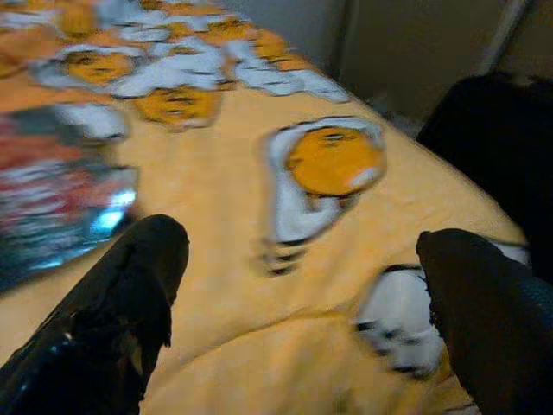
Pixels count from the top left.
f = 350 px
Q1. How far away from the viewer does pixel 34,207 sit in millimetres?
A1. Roughly 270 millimetres

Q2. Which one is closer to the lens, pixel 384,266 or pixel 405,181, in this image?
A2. Pixel 384,266

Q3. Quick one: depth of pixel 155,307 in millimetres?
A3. Roughly 74 millimetres

